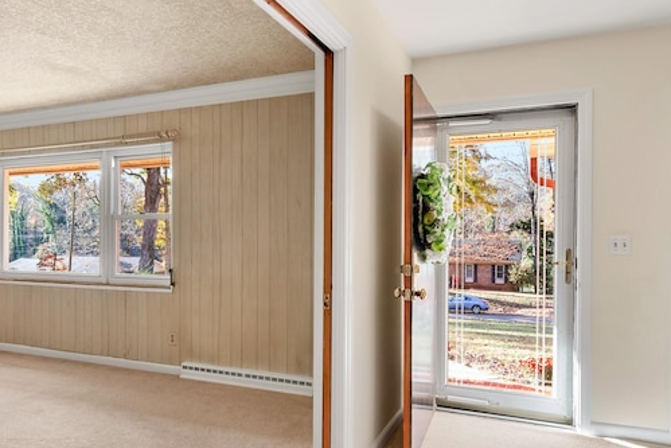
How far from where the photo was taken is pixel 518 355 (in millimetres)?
3241

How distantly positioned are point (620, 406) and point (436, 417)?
111cm

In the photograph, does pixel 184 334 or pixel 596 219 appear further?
pixel 184 334

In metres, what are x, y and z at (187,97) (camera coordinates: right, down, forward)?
(-1.27, -1.07, 4.04)

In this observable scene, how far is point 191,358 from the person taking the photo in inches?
156

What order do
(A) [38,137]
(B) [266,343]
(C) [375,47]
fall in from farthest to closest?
(A) [38,137] > (B) [266,343] > (C) [375,47]

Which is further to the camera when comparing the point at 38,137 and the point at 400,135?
the point at 38,137

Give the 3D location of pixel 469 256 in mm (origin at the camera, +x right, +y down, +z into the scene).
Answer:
(957, 234, 3364)

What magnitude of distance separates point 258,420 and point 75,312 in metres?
2.50

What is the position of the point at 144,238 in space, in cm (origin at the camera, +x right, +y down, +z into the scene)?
(-177, 14, 429)

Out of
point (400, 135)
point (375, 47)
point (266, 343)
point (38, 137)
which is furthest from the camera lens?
point (38, 137)

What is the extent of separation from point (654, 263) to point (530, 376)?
1052 millimetres

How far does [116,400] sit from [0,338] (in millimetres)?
2394

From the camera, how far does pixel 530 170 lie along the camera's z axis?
3241 millimetres

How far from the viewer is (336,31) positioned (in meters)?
2.07

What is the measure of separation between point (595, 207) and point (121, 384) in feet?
12.2

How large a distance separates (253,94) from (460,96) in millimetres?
1624

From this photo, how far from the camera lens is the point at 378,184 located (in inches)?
105

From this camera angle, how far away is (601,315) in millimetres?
2899

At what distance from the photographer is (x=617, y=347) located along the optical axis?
2861mm

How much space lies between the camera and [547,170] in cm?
321

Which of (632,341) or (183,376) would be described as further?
(183,376)

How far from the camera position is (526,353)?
10.6 feet
